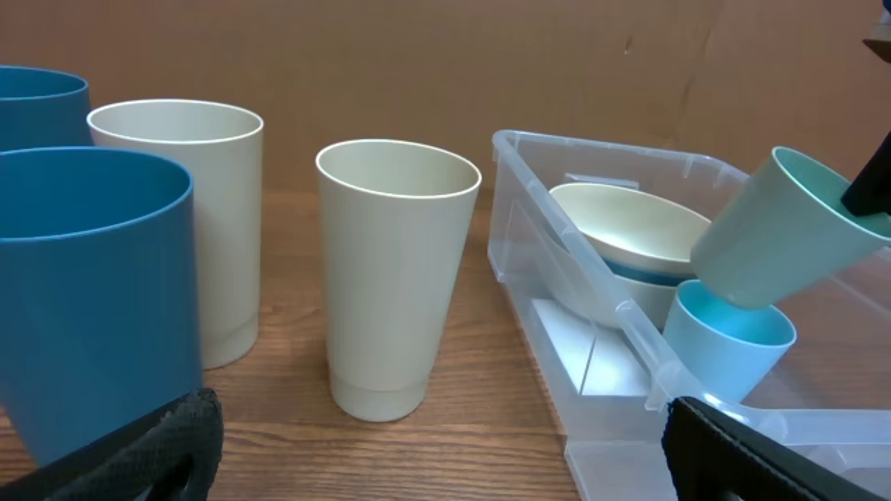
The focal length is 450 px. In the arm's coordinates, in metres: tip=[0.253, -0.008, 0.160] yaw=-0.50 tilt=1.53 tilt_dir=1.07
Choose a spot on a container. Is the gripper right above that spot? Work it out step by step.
Container: at (833, 366)
Spot straight below the gripper: below the picture
Offset right in the picture ~ 0.351 m
Offset up in the picture ~ 0.219 m
Picture right, in the arm's axes = (cos(yaw), sin(yaw)) = (cos(-0.50), sin(-0.50)) = (0.878, -0.479)
Picture up, in the arm's axes = (-sin(yaw), cos(yaw)) = (0.479, 0.878)
Move = offset right * picture right + offset up * picture up = 0.351 * (0.878, -0.479) + 0.219 * (0.479, 0.878) = (0.413, 0.024) m
Goal = tip + move = (0.253, -0.008) + (0.413, 0.024) = (0.666, 0.016) m
Distance to move = sqrt(0.413**2 + 0.024**2) = 0.414 m
Lined up (within 0.02 m)? 0.414 >= 0.02, so no
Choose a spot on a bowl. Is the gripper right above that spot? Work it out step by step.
Bowl: at (642, 230)
Spot straight below the gripper: below the picture
Offset right in the picture ~ 0.228 m
Offset up in the picture ~ 0.372 m
Picture right, in the arm's axes = (cos(yaw), sin(yaw)) = (cos(-0.50), sin(-0.50)) = (0.878, -0.479)
Picture up, in the arm's axes = (-sin(yaw), cos(yaw)) = (0.479, 0.878)
Move = offset right * picture right + offset up * picture up = 0.228 * (0.878, -0.479) + 0.372 * (0.479, 0.878) = (0.378, 0.217) m
Goal = tip + move = (0.253, -0.008) + (0.378, 0.217) = (0.631, 0.209) m
Distance to move = sqrt(0.378**2 + 0.217**2) = 0.436 m
Lined up (within 0.02 m)? 0.436 >= 0.02, so no
